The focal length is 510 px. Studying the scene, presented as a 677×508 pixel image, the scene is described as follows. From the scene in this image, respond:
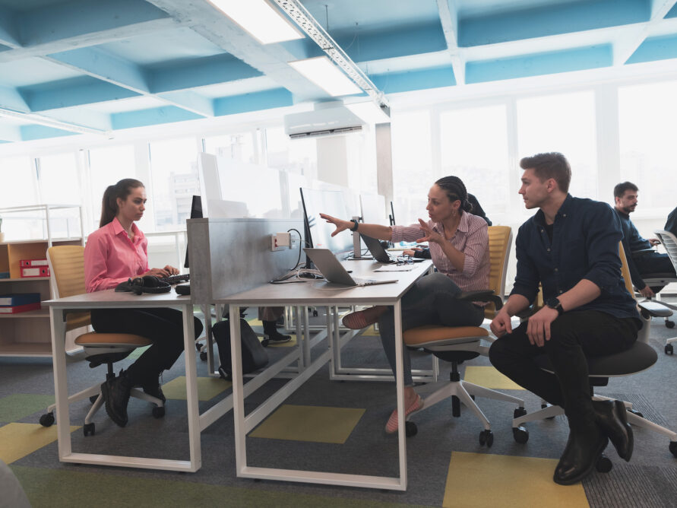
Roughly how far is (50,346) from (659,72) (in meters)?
7.10

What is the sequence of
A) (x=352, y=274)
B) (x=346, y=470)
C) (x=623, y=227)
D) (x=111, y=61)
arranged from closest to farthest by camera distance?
(x=346, y=470)
(x=352, y=274)
(x=623, y=227)
(x=111, y=61)

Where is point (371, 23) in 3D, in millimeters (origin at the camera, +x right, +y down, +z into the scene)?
(335, -2313, 5077)

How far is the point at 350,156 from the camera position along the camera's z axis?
6912mm

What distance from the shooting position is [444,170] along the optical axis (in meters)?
6.93

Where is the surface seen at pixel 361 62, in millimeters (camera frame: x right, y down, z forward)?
(248, -2084, 5518)

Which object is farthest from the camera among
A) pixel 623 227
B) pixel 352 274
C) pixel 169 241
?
pixel 169 241

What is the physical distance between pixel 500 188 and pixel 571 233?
497 centimetres

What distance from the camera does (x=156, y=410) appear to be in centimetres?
261

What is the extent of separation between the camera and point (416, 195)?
7.06 m

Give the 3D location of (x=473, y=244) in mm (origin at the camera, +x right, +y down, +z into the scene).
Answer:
(666, -47, 2498)

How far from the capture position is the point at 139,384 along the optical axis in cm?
257

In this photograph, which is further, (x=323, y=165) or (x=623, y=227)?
(x=323, y=165)

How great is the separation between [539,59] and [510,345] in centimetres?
505

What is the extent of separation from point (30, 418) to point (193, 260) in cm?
155

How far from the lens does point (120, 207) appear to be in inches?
106

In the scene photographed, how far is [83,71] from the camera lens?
16.9 ft

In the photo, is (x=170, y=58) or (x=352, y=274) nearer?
(x=352, y=274)

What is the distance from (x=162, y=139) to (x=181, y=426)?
22.4 ft

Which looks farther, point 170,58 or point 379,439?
point 170,58

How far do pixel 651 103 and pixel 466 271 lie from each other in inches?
206

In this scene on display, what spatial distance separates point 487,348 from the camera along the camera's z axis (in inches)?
86.7

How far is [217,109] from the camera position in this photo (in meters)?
7.20
